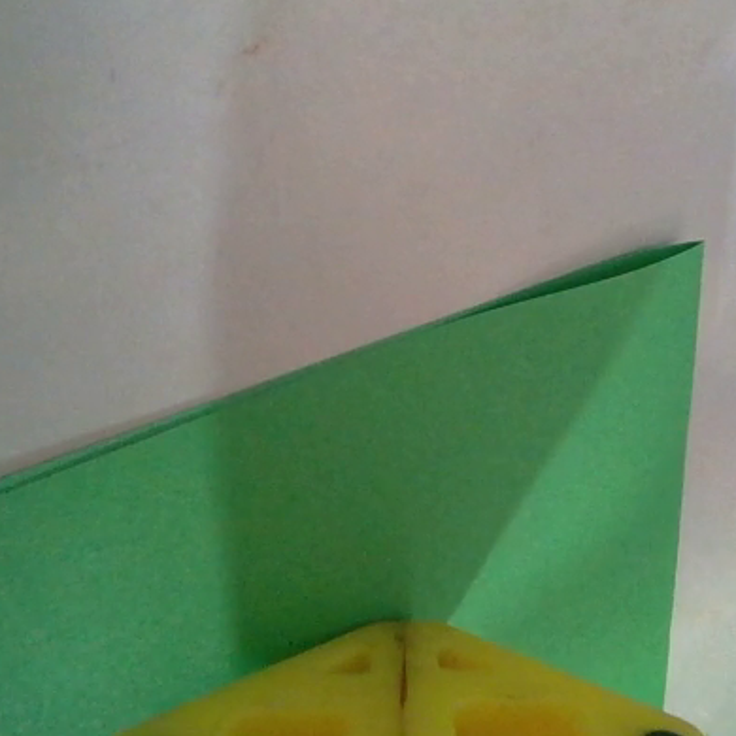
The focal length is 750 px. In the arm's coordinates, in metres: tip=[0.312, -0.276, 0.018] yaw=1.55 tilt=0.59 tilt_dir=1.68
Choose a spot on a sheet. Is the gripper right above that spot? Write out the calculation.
Sheet: at (353, 499)
Where the gripper would land: (399, 655)
Offset right in the picture ≈ -0.007 m
Offset up in the picture ≈ 0.025 m
Picture right, in the arm's axes = (cos(yaw), sin(yaw)) = (cos(1.55), sin(1.55)) = (0.021, 1.000)
Picture up, in the arm's axes = (-sin(yaw), cos(yaw)) = (-1.000, 0.021)
Move = offset right × picture right + offset up × picture up = -0.007 × (0.021, 1.000) + 0.025 × (-1.000, 0.021) = (-0.025, -0.006) m
Target = tip + move = (0.312, -0.276) + (-0.025, -0.006) = (0.287, -0.282) m
Distance to move = √((-0.025)² + (-0.006)²) = 0.026 m
Lined up (within 0.02 m)? 0.026 ≥ 0.02, so no
